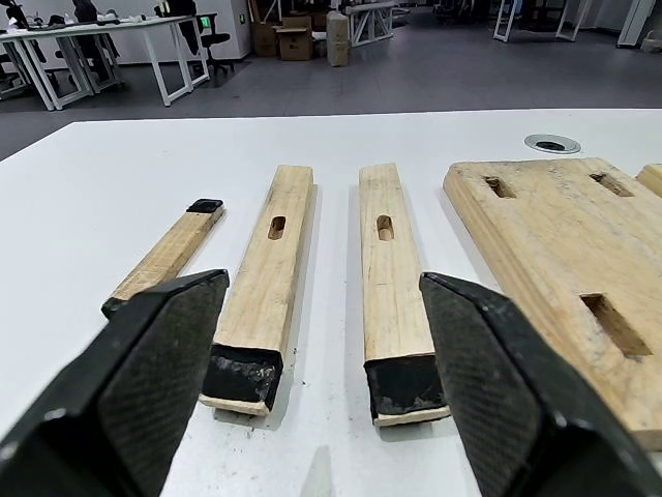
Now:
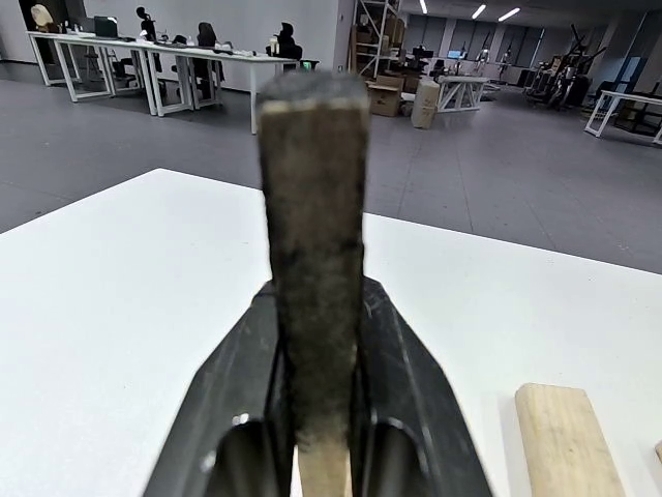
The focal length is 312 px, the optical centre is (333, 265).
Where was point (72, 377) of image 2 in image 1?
[59, 239]
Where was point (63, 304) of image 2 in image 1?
[33, 212]
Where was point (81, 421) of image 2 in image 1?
[74, 254]
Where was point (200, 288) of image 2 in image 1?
[136, 184]
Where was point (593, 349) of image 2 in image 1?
[423, 159]
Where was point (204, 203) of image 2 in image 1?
[123, 138]
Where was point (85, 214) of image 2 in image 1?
[24, 165]
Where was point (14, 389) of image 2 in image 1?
[19, 253]
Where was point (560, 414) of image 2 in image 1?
[378, 178]
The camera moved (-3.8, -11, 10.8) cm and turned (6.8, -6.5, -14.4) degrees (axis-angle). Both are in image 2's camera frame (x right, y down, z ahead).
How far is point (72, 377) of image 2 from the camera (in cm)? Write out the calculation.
Match in image 1: (59, 239)
Lens distortion: small
Corrected for the turn = (59, 239) rotated by (-6.8, 6.5, 14.4) degrees = (128, 220)
Disparity in y = 220 − 377 = -157 px
Pixels from centre = 220 − 265 = -45 px
Depth = (focal length × move down − pixels from centre × move ahead) ÷ disparity = (312 × (-11) − (-45) × 10.8) ÷ (-157) = (-3432 − (-486)) ÷ (-157) = -2946 ÷ (-157) = 18.8 cm
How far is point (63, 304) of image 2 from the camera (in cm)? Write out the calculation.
Match in image 1: (33, 212)
Lens distortion: small
Corrected for the turn = (33, 212) rotated by (-6.8, 6.5, 14.4) degrees = (115, 192)
Disparity in y = 192 − 304 = -112 px
Pixels from centre = 192 − 265 = -73 px
Depth = (focal length × move down − pixels from centre × move ahead) ÷ disparity = (312 × (-11) − (-73) × 10.8) ÷ (-112) = (-3432 − (-788.4)) ÷ (-112) = -2643.6 ÷ (-112) = 23.6 cm
